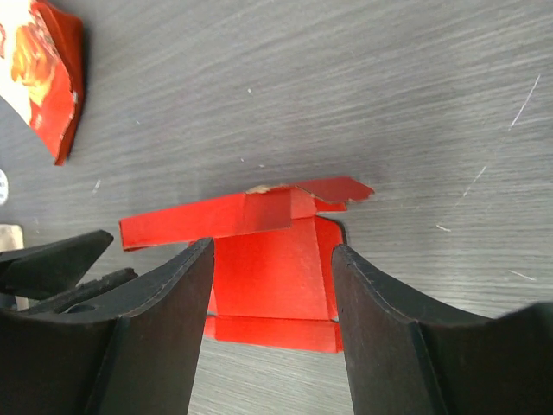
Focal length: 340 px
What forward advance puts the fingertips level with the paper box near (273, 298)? approx. 39 mm
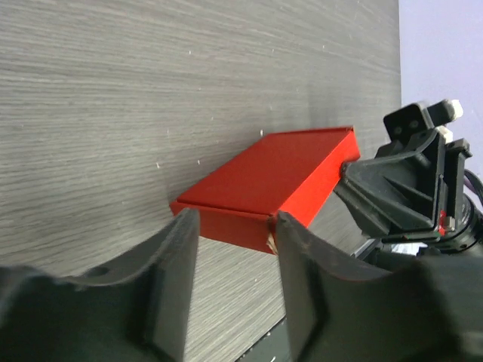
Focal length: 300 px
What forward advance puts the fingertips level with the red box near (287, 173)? approx. 43 mm
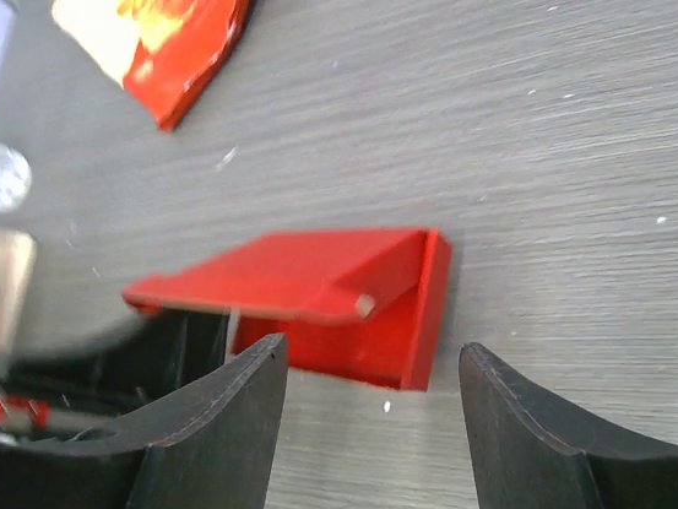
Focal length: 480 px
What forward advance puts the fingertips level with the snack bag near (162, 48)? approx. 356 mm
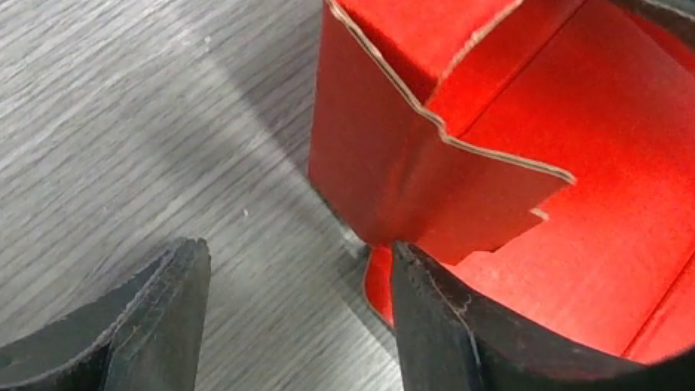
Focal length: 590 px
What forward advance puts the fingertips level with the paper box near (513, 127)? approx. 47 mm
